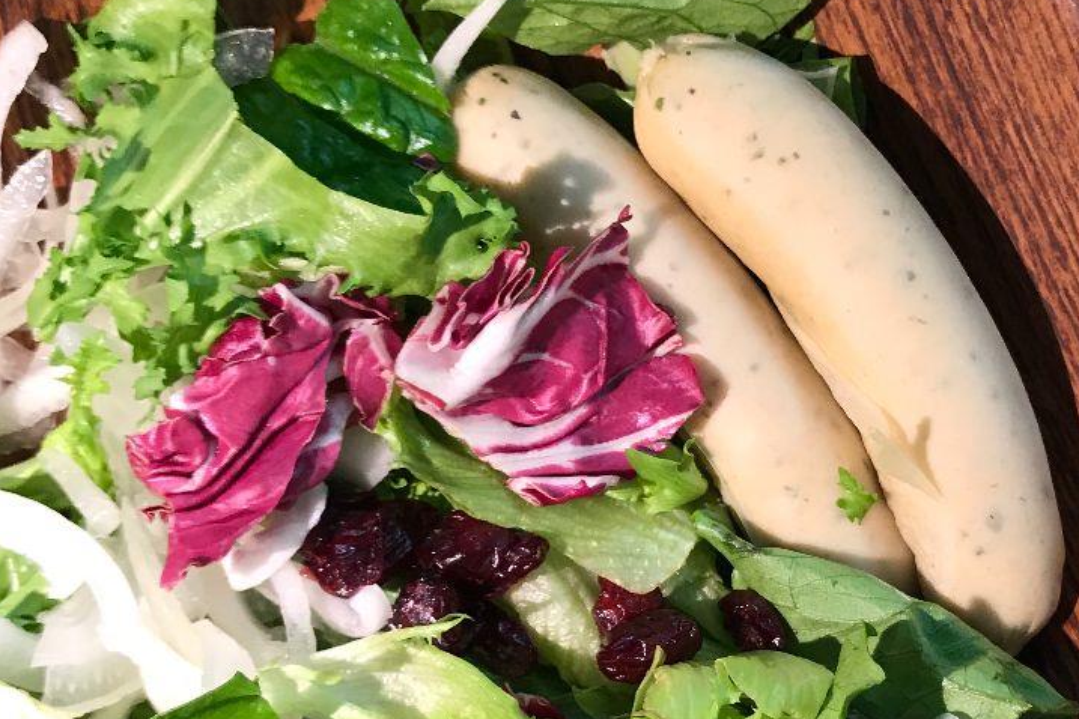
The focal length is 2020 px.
How wide is the dried cranberry at pixel (364, 542) where the fingers would close on it in inches?
0.5in
What's the real length of the dried cranberry at pixel (364, 542), longest dimension in inches?
0.8in
